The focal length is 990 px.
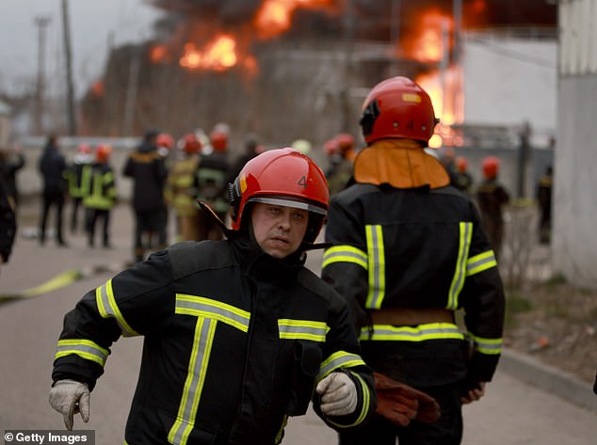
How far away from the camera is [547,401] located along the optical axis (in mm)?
7469

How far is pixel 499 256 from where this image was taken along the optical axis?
12281 millimetres

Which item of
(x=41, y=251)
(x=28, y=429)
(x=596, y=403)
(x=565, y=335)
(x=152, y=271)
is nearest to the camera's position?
(x=152, y=271)

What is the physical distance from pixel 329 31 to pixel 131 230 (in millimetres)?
35104

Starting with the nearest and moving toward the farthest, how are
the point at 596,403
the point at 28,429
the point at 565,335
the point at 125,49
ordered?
the point at 28,429, the point at 596,403, the point at 565,335, the point at 125,49

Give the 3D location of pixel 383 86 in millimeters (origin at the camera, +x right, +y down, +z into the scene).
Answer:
(377, -604, 4402)

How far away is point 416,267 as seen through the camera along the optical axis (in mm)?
3994

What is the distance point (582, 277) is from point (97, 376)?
9220 millimetres

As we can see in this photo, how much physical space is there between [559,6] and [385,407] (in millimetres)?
10125

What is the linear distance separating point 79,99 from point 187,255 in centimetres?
5605

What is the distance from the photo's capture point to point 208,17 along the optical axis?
57531 millimetres

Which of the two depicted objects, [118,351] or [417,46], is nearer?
[118,351]

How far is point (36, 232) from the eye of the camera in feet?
68.0

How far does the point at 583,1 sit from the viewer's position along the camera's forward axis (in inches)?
476

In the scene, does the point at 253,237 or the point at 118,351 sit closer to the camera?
the point at 253,237

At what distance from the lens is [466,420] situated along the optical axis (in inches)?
272

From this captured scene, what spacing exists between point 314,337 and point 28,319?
7.48 meters

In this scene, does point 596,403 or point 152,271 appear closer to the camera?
point 152,271

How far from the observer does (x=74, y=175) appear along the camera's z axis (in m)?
19.2

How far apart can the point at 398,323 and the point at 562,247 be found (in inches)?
346

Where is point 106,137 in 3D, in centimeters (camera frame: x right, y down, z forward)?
(-995, -440, 5162)

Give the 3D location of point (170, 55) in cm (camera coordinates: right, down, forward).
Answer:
(-691, -902, 5384)

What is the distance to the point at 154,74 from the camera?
5434 cm
